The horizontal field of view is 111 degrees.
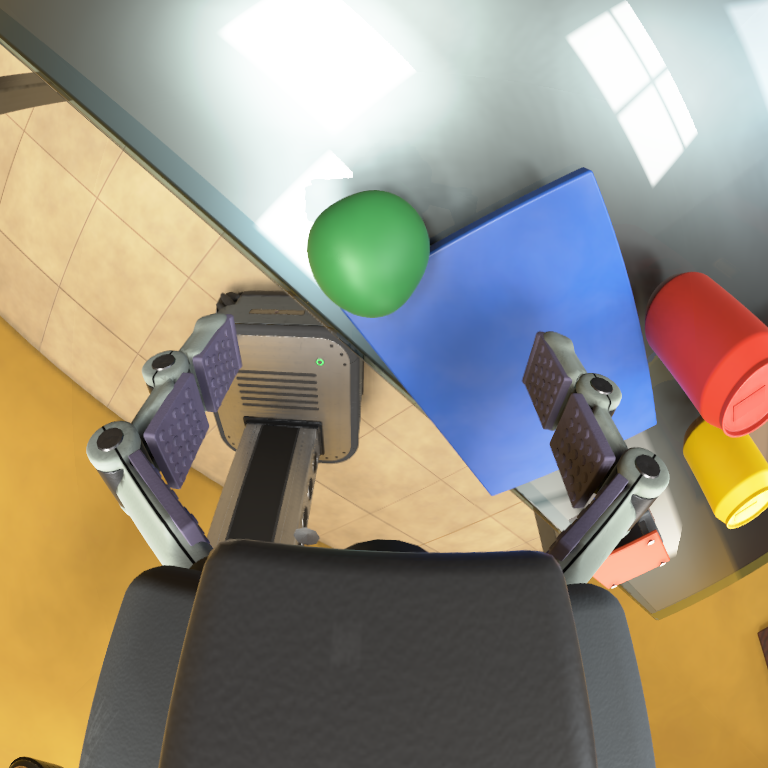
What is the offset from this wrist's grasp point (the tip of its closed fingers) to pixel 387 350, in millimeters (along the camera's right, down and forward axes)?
(2, -7, 101)

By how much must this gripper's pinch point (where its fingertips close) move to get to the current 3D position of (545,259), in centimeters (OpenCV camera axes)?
(8.8, -5.5, 5.9)

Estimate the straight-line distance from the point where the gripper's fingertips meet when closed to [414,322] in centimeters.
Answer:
9.2

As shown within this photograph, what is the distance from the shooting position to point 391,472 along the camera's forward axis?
1.562m

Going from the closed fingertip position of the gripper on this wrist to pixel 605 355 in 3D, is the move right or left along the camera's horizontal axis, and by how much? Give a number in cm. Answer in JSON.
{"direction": "right", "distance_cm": 14.7}

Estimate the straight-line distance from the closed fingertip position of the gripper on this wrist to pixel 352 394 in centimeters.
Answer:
84.6

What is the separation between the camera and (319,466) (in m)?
1.552

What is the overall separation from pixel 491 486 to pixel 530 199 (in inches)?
9.21

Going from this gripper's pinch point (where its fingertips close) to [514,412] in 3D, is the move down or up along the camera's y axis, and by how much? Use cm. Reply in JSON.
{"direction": "down", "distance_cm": 3.4}

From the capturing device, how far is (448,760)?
0.017 m

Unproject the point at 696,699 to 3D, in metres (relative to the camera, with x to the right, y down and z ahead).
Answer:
(1.589, 1.605, 1.104)

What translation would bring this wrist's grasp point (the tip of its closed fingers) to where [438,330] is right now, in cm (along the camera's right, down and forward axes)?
(3.2, -1.8, 9.1)

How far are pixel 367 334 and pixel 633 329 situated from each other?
6.80 inches

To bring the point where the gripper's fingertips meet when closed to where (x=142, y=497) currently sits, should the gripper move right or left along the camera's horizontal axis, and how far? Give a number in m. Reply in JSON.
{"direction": "left", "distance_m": 0.051}

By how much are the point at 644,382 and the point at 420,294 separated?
0.595 ft

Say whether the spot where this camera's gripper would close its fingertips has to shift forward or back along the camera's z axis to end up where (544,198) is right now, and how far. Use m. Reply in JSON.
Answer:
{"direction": "forward", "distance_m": 0.038}

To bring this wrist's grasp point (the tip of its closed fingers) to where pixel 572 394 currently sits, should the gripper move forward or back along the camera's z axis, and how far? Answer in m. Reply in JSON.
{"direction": "back", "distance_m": 0.033}

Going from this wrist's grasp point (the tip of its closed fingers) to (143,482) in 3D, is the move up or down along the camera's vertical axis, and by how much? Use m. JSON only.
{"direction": "down", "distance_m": 0.035}

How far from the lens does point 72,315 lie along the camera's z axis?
1.112 meters

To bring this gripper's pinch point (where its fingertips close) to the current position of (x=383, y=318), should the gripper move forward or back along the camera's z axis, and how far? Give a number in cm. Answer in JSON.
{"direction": "forward", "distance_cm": 8.7}
